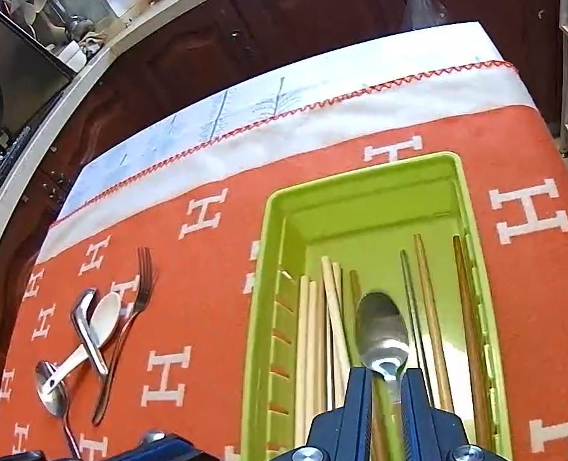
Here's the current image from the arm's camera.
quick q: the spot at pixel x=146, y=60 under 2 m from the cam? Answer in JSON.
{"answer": true}
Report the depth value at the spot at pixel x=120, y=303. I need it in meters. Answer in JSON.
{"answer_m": 0.325}
